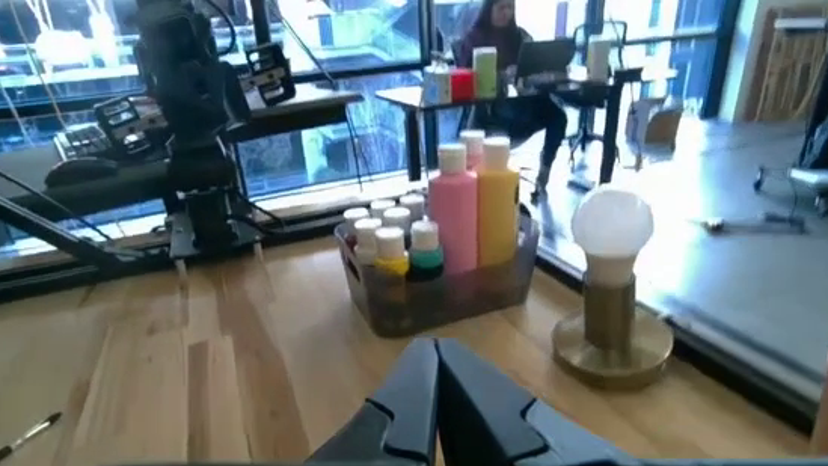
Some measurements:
Operator: Does the yellow bottle at (498, 180) measure wider than 0.092 meters? True or false?
Robot: False
Operator: The pink bottle at (454, 183) needs to end up where the yellow bottle at (498, 180) is; how far left/right, up/down and forward/back should it go by the camera's axes? Report lengths in meters. Count right and up and forward as positive.
Robot: [0.044, 0.005, 0.010]
